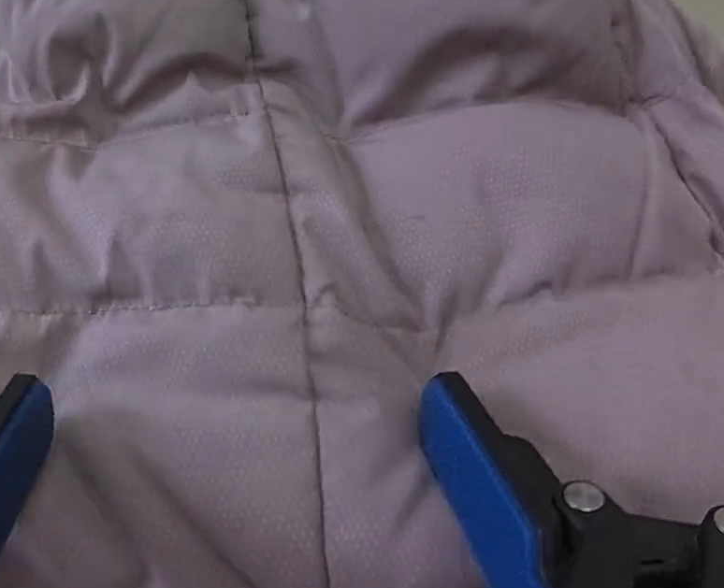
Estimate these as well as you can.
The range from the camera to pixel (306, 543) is 101 mm.
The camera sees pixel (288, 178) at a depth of 158 mm.
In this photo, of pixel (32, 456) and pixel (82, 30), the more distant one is pixel (82, 30).
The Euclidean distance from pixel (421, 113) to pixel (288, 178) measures 61 mm.
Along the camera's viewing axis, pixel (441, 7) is 186 mm out.
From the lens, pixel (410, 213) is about 158 mm away.
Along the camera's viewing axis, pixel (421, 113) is 192 mm out.
